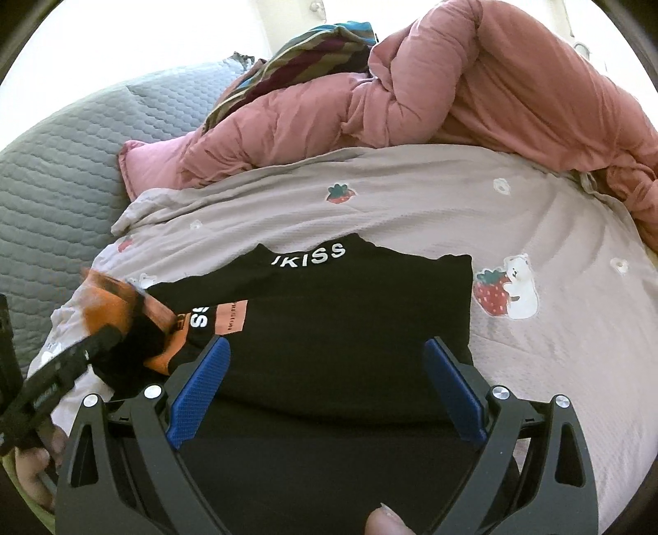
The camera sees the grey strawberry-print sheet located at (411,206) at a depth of 34 cm.
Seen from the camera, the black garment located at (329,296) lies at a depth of 26 cm.
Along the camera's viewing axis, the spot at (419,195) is 36 cm out.
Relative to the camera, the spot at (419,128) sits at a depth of 40 cm.
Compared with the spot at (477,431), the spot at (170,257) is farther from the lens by 34 cm.
